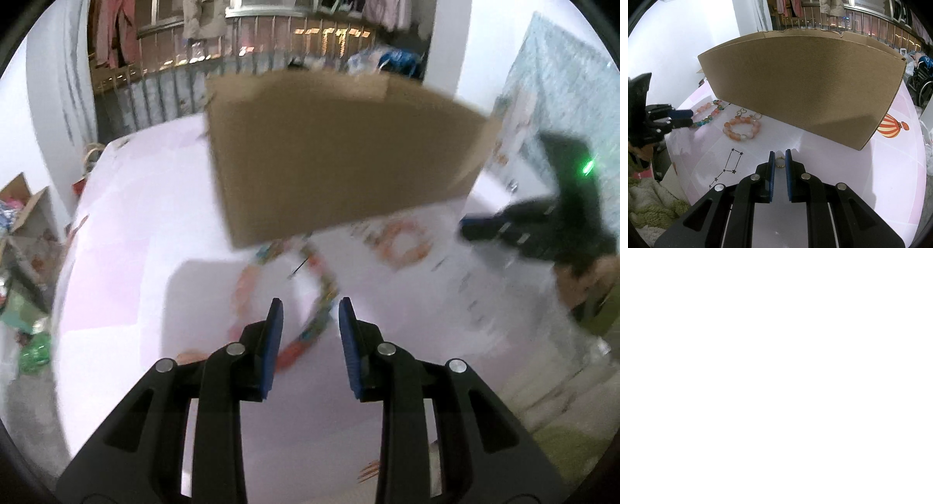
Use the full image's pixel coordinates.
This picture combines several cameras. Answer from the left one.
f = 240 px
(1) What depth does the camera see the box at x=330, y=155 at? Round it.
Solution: about 6 in
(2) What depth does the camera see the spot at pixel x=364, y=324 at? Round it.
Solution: about 4 in
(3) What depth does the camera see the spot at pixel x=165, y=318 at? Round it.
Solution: about 5 in
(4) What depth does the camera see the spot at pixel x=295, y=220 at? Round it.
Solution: about 7 in
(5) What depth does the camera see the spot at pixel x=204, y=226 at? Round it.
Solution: about 8 in
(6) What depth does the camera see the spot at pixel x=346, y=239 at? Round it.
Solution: about 8 in
